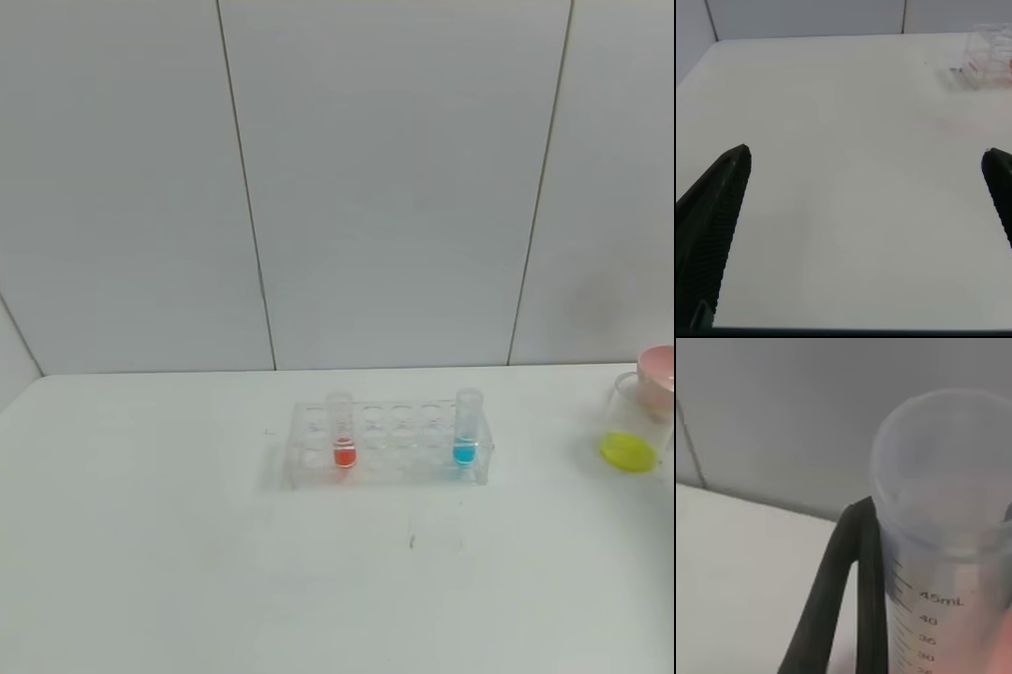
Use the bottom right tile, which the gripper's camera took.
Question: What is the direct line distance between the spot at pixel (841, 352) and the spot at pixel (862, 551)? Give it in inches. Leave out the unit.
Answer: 7

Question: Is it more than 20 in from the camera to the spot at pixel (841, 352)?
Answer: No

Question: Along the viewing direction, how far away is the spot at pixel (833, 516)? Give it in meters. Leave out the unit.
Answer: 0.36

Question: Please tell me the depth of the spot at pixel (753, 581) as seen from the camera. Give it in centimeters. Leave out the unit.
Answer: 33

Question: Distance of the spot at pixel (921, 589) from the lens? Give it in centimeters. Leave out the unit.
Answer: 10

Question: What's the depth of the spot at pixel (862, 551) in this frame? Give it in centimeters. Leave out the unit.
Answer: 11

